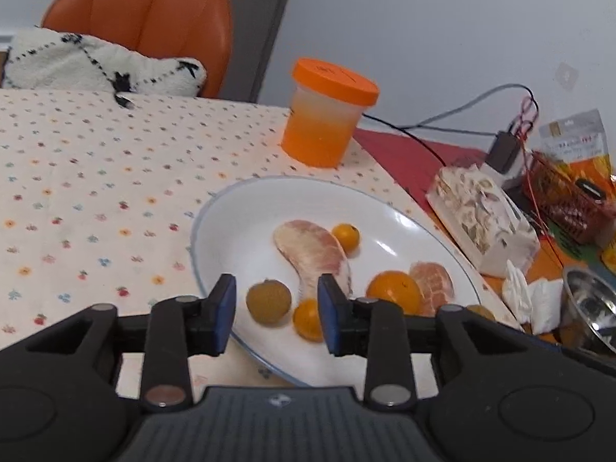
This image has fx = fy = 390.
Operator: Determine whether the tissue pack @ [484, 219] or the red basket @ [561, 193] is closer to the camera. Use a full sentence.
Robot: Out of the tissue pack @ [484, 219] and the red basket @ [561, 193], closest to the camera is the tissue pack.
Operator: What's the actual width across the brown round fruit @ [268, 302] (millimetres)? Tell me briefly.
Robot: Width-wise, the brown round fruit @ [268, 302] comes in at 26 millimetres.
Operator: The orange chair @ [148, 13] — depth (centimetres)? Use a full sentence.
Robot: From the lens, the orange chair @ [148, 13] is about 82 centimetres away.
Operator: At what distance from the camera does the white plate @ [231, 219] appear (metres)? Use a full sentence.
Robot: The white plate @ [231, 219] has a depth from the camera of 0.26 metres.
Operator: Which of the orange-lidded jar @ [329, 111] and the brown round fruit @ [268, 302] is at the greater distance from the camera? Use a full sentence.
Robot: Of the orange-lidded jar @ [329, 111] and the brown round fruit @ [268, 302], the more distant from the viewpoint is the orange-lidded jar.
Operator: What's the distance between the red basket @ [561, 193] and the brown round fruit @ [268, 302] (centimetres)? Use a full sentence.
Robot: distance from the red basket @ [561, 193] to the brown round fruit @ [268, 302] is roughly 62 centimetres
